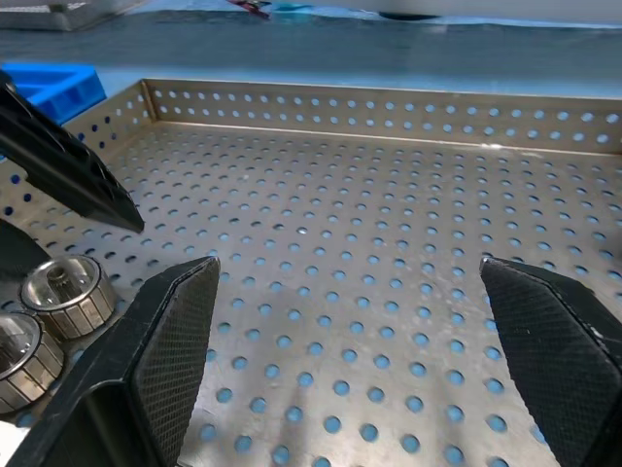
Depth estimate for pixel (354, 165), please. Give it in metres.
Looks like 0.28 metres.

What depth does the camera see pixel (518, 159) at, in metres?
Roughly 0.28 metres from the viewpoint.

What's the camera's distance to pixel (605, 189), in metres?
It's roughly 0.24 metres from the lens.

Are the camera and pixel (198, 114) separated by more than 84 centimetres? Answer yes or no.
no

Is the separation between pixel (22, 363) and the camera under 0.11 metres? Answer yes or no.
no

